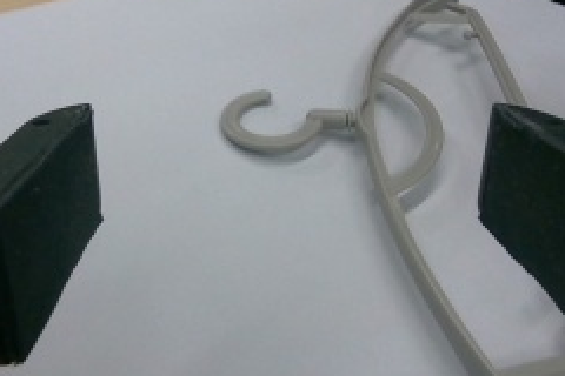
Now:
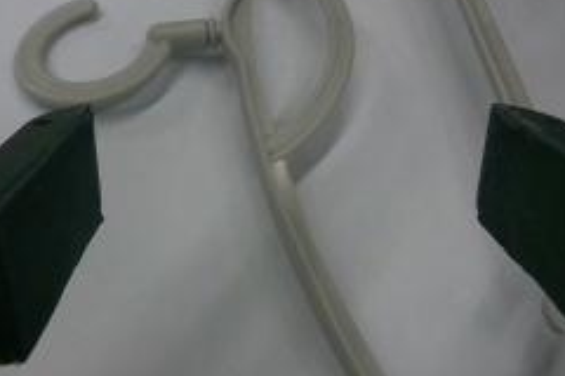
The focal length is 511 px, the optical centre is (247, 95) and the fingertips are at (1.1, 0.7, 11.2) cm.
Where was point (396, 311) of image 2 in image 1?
[469, 298]
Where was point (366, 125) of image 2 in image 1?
[451, 189]
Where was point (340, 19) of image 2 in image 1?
[434, 121]
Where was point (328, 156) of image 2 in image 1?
[425, 202]
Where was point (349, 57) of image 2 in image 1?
[439, 145]
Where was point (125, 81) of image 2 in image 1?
[292, 139]
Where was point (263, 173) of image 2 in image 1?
[383, 201]
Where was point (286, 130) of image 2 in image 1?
[398, 180]
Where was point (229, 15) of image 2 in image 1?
[360, 110]
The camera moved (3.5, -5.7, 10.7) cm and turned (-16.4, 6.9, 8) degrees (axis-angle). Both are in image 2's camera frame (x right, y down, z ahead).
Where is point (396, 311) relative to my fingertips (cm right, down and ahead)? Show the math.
Same point in image 1: (469, 298)
Lens distortion: small
Without the rotation = (469, 298) rotated by (16.4, -6.9, -8) degrees = (402, 112)
Shift in y = 112 - 311 = -199 px
Pixels from centre = 112 - 95 = 17 px
Depth = (focal length * move down - pixels from centre * move ahead) / shift = (511 * (-5.7) - 17 * 10.7) / (-199) = (-2912.7 - 181.9) / (-199) = -3094.6 / (-199) = 15.6 cm
Right of the camera = (x - centre x) * depth / focal length = (396 - 247) * 15.6 / 511 = 4.5 cm
Down from the camera = (y - centre y) * depth / focal length = (311 - 95) * 15.6 / 511 = 6.6 cm
Offset = (right, down, depth) - fingertips = (4.5, 6.6, 15.6) - (1.1, 0.7, 11.2) = (3.4, 5.9, 4.4) cm
Between the fingers? no
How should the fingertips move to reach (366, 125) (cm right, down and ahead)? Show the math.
Same point in image 1: (451, 189)
Lens distortion: small
Without the rotation = (451, 189) rotated by (16.4, -6.9, -8) degrees = (382, 17)
Shift in y = 17 - 125 = -108 px
Pixels from centre = 17 - 95 = -78 px
Depth = (focal length * move down - pixels from centre * move ahead) / shift = (511 * (-5.7) - (-78) * 10.7) / (-108) = (-2912.7 - (-834.6)) / (-108) = -2078.1 / (-108) = 19.2 cm
Right of the camera = (x - centre x) * depth / focal length = (366 - 247) * 19.2 / 511 = 4.5 cm
Down from the camera = (y - centre y) * depth / focal length = (125 - 95) * 19.2 / 511 = 1.1 cm
Offset = (right, down, depth) - fingertips = (4.5, 1.1, 19.2) - (1.1, 0.7, 11.2) = (3.4, 0.4, 8.0) cm
Between the fingers? no
